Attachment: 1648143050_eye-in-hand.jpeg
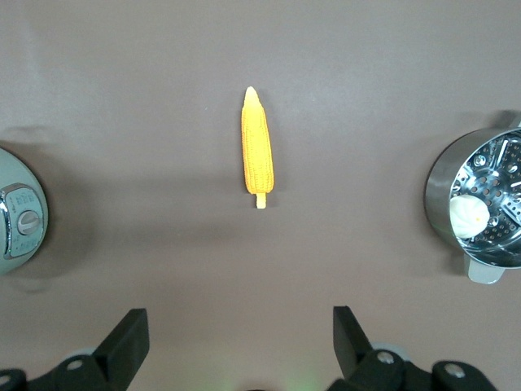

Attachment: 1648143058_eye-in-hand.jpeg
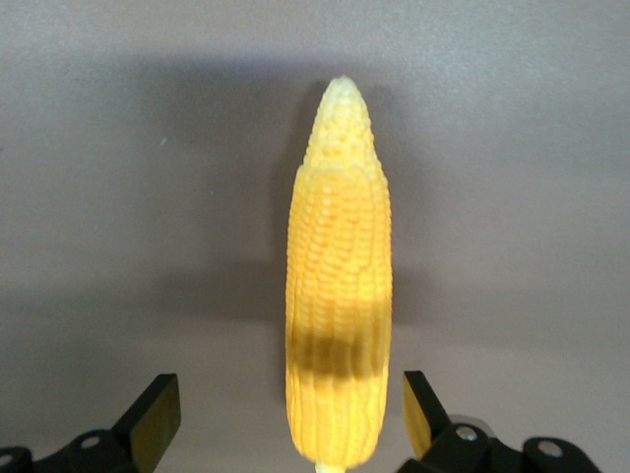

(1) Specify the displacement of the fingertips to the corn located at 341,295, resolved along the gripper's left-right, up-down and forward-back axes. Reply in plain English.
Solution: The hand-frame displacement from the fingertips to the corn located at 341,295 is 0.020 m to the right, 0.039 m up and 0.009 m back.
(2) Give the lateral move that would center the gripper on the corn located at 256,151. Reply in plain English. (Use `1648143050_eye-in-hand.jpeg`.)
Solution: The arm's lateral step to align the jaws with the corn located at 256,151 is 0.005 m to the right.
